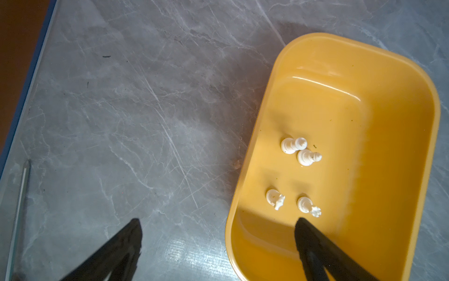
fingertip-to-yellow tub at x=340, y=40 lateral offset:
5 inches to the right
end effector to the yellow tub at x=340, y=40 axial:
5 inches
